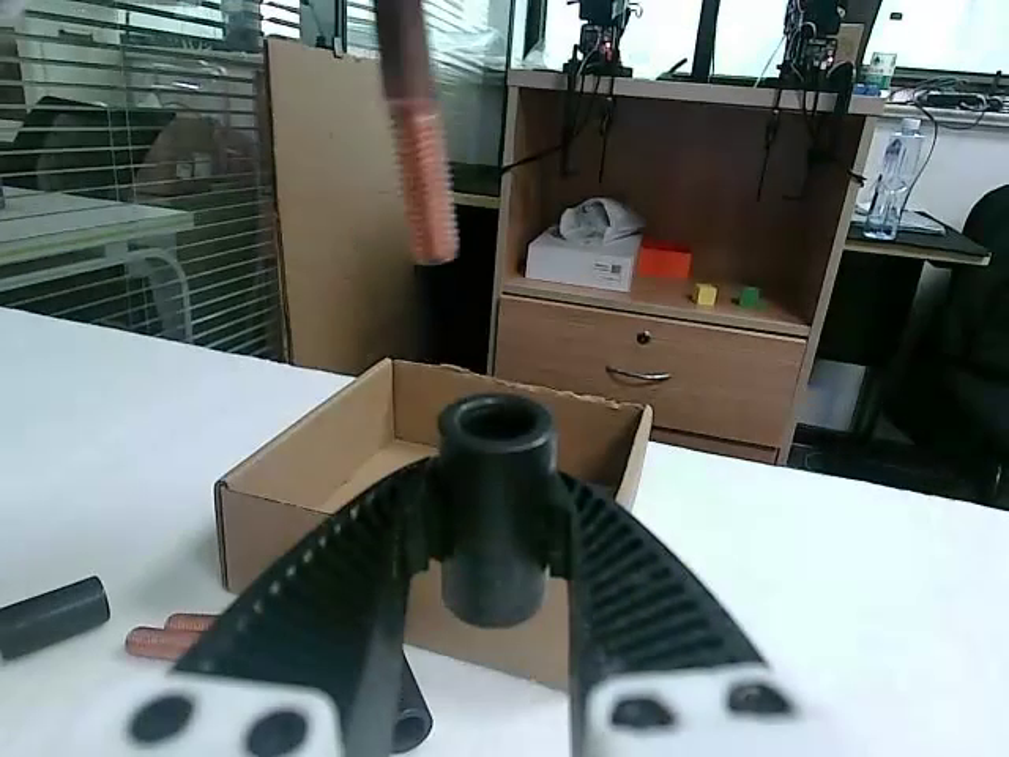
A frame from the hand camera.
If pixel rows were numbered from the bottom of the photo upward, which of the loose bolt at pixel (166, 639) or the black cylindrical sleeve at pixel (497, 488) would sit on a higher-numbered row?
the black cylindrical sleeve

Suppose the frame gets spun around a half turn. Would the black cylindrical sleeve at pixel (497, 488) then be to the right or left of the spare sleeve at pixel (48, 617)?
left

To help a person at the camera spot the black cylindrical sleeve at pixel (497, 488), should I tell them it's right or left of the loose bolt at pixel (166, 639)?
right

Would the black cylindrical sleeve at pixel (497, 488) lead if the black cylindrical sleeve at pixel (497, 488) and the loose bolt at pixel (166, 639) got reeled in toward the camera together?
yes

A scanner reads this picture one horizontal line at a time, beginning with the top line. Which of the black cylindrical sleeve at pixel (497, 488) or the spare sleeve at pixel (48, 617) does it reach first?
the black cylindrical sleeve

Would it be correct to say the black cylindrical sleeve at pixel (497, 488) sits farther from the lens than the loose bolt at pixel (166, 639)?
no

